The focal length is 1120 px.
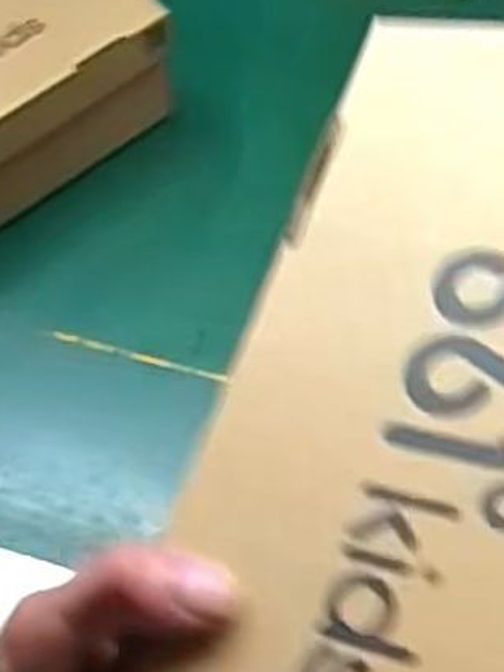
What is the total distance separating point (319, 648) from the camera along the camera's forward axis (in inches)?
11.20

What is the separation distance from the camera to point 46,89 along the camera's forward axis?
2.595 ft

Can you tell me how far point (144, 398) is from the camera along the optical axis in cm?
79.6

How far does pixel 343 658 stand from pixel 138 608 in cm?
5.3

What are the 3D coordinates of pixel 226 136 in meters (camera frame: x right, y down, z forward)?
(-0.021, -0.165, 0.924)

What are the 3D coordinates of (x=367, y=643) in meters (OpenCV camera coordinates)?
(0.029, 0.077, 0.283)

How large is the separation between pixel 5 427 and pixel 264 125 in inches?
12.81

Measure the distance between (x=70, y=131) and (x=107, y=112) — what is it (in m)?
0.034

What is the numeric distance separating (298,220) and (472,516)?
0.357 ft

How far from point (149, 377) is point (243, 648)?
1.710 ft

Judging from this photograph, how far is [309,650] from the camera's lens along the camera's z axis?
28.5cm

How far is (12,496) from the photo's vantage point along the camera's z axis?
77.9 cm

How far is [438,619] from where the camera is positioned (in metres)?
0.282

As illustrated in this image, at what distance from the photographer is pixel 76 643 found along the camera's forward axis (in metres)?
0.291

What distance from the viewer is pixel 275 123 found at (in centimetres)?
91.7

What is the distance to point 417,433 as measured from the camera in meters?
0.306

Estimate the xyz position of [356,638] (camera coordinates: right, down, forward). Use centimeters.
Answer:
(2.6, 7.6, 28.4)
